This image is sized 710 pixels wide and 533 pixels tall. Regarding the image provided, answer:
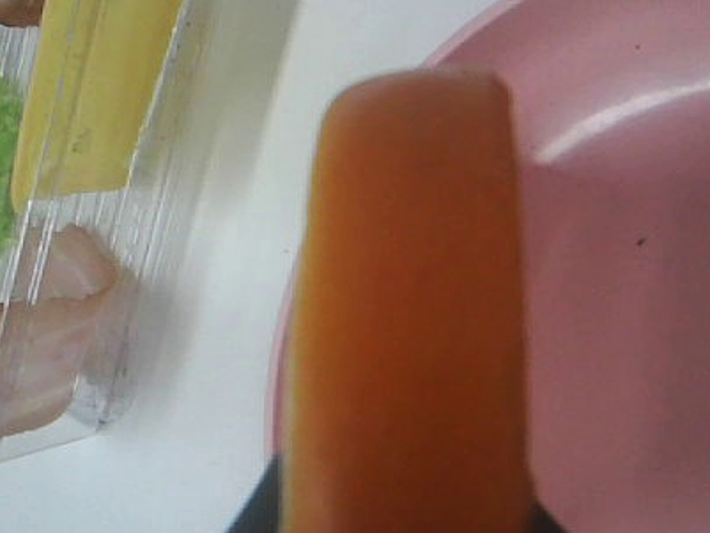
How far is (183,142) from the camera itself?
29.2cm

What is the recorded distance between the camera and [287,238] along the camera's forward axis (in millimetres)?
263

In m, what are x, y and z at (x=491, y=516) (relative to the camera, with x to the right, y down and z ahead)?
(0.010, 0.019, 0.067)

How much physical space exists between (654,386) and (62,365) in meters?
0.19

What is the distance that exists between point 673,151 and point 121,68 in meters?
0.17

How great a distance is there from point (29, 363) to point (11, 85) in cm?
13.7

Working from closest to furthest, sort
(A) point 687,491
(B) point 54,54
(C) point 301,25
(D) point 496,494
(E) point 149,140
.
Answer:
(D) point 496,494, (A) point 687,491, (B) point 54,54, (C) point 301,25, (E) point 149,140

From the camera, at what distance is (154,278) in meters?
0.30

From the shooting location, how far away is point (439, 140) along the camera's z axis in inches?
3.05

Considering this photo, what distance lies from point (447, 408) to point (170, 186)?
23.8 centimetres

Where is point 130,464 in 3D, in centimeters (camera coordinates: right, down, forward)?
(-7.7, 6.8, 30.3)

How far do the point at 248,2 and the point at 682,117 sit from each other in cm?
14.7

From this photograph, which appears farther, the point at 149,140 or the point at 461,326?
the point at 149,140

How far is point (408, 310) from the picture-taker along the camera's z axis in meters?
0.07

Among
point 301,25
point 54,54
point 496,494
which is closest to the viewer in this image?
point 496,494

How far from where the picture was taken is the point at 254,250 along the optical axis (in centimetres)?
27.1

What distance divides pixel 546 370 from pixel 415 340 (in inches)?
5.44

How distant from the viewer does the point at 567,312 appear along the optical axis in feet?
0.65

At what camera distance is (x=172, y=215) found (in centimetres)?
29.3

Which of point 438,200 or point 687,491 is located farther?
point 687,491

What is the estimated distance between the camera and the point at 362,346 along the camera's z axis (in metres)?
0.07

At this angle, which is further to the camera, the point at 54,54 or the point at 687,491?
the point at 54,54

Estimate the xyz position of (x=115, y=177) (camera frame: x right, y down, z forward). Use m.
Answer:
(-0.077, -0.028, 0.287)
